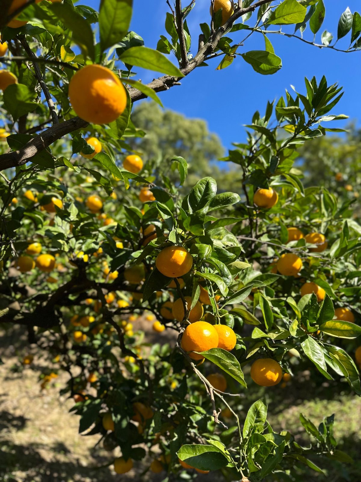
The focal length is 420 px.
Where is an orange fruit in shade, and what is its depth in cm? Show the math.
Position in the image: (97, 94)
Edges: (77, 71), (117, 118)
Apparent size = sqrt((117 - 77)^2 + (118 - 71)^2) = 62 px
Real size: about 6.8 cm
Depth = focal length * real size / apparent size = 420 * 6.8 / 62 = 46.1 cm
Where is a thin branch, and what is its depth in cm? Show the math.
Position in the image: (41, 80)
Edges: (21, 35), (58, 123)
Apparent size = sqrt((58 - 21)^2 + (123 - 35)^2) = 95 px
Real size: about 13.7 cm
Depth = focal length * real size / apparent size = 420 * 13.7 / 95 = 60.6 cm
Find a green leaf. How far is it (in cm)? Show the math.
Position in the image: (149, 61)
Edges: (124, 52), (183, 75)
Apparent size = sqrt((183 - 124)^2 + (75 - 52)^2) = 63 px
Real size: about 7.2 cm
Depth = focal length * real size / apparent size = 420 * 7.2 / 63 = 48.0 cm
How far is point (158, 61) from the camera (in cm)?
46.7
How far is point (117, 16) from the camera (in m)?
0.441
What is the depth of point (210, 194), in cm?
68.1
